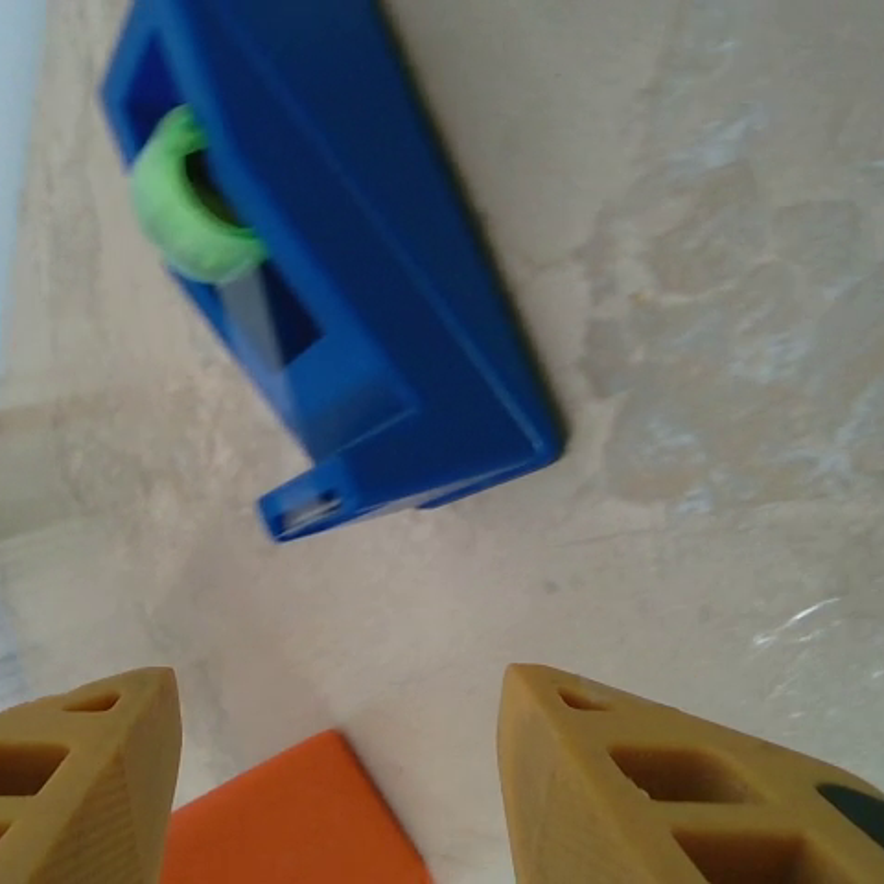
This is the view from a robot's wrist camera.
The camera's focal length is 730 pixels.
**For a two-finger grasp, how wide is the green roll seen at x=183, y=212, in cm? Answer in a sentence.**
For the green roll seen at x=183, y=212, the width is 2.1 centimetres.

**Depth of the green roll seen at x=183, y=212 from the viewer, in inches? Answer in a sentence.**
Relative to the camera, the green roll seen at x=183, y=212 sits at a depth of 6.8 inches.

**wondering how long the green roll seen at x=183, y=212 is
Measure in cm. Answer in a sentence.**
The physical length of the green roll seen at x=183, y=212 comes to roughly 3.8 centimetres.

